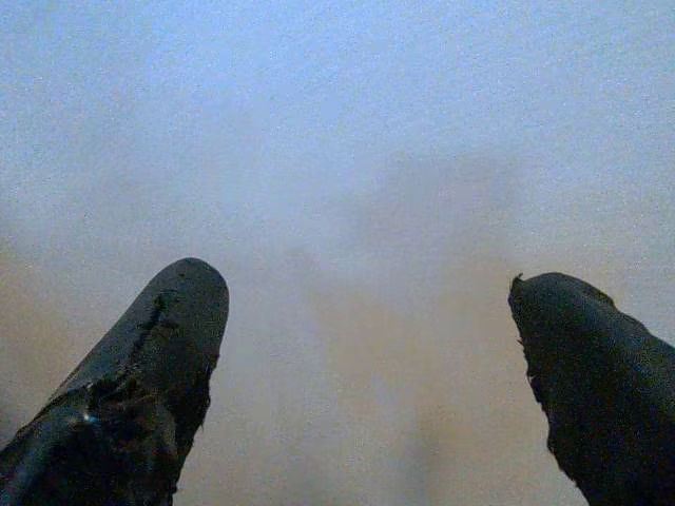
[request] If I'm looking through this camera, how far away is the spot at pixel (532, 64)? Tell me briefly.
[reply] Maybe 13.6 centimeters.
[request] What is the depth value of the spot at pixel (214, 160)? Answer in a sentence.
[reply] That's 19.6 centimeters.
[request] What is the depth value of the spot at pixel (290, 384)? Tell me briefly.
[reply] Approximately 28.2 centimeters.
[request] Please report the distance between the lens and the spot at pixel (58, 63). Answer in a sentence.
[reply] It's about 18.7 centimeters away.
